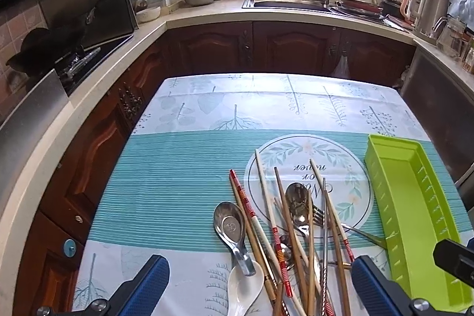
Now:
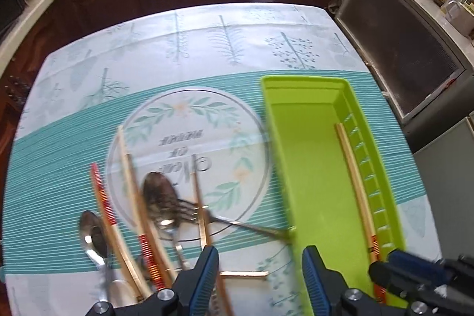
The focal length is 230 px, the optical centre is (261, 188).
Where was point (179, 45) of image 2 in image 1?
[297, 102]
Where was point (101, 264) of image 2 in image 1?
[231, 246]
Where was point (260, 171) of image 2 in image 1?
[366, 198]
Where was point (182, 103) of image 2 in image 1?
[308, 144]
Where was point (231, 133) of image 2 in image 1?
[345, 171]
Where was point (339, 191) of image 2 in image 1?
[416, 218]
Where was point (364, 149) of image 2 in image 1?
[432, 189]
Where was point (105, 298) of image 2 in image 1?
[227, 277]
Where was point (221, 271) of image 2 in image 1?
[343, 262]
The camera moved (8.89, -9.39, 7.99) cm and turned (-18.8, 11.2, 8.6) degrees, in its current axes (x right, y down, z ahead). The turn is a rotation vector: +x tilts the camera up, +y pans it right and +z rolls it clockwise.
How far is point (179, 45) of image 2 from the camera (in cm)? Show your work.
In image 1: (297, 102)
Lens distortion: too large to triangulate
Depth ~ 30.5 cm
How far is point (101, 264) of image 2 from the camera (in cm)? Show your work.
In image 1: (231, 246)
Lens distortion: too large to triangulate
Depth ~ 19.5 cm
